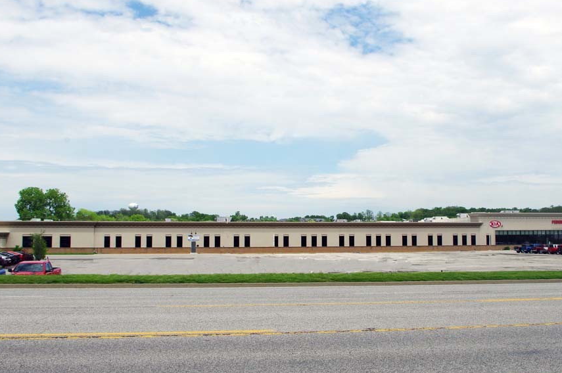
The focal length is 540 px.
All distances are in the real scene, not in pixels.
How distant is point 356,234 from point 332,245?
3.99 meters

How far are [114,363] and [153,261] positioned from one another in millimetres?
47582

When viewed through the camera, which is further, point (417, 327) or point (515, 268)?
point (515, 268)

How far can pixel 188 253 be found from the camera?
71946mm

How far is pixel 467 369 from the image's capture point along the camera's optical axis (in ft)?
27.2

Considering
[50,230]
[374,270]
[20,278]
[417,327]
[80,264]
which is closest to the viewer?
[417,327]

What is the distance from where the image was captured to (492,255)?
65.6m

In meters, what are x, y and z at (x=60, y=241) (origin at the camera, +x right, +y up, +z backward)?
(-28.68, -7.20, -71.08)

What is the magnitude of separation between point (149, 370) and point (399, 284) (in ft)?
51.6

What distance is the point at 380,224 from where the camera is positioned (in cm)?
7904

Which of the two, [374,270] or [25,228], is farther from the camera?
[25,228]

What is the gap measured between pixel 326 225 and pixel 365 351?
2674 inches

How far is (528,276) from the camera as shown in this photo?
82.6ft

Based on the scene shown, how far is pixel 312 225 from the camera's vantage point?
76.6 m

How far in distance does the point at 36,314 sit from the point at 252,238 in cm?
6127

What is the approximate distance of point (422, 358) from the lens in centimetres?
896

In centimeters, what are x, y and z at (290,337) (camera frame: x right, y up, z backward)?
(19, -300, -1064)

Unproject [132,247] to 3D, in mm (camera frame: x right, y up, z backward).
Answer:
(-19486, -8138, -71439)

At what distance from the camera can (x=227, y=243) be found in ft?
242

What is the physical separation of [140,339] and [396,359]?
192 inches

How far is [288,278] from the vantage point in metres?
23.3

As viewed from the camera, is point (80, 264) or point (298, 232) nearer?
point (80, 264)

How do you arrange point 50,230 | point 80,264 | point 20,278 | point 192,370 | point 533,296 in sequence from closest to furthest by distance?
point 192,370 < point 533,296 < point 20,278 < point 80,264 < point 50,230
